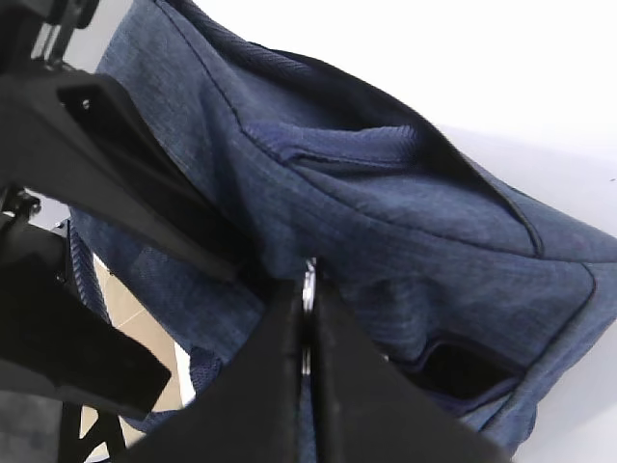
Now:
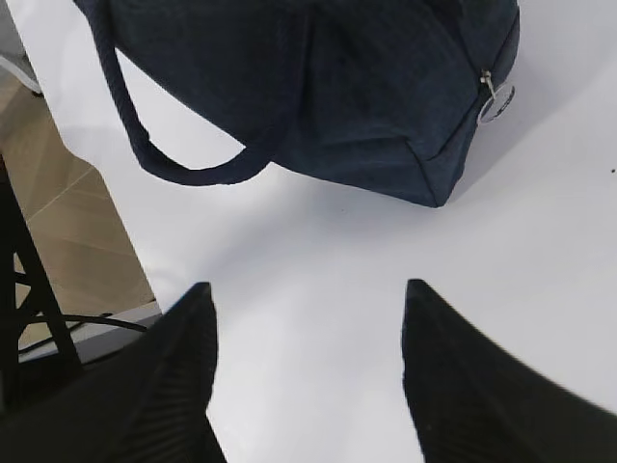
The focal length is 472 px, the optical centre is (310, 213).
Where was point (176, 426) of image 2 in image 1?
on the gripper
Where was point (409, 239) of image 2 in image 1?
out of view
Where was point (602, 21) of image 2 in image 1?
out of view
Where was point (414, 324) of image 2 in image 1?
on the gripper
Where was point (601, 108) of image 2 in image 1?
out of view
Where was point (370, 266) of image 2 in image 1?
out of view
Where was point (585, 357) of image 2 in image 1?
out of view
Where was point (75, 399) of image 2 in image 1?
on the gripper
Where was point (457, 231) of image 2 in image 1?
out of view
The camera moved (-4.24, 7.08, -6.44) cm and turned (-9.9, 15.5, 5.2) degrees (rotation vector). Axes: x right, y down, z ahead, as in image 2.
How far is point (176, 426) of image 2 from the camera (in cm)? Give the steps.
Same point in image 1: it moves with the camera, so can't triangulate
Estimated depth ≈ 8.8 cm
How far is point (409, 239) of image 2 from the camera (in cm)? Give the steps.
Same point in image 1: out of view, so can't triangulate
Estimated depth ≈ 34.6 cm
